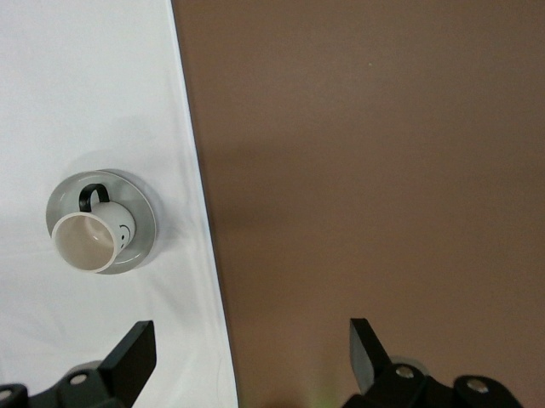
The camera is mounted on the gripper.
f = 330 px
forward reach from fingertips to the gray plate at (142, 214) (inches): 15.6
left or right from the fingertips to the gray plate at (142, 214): left
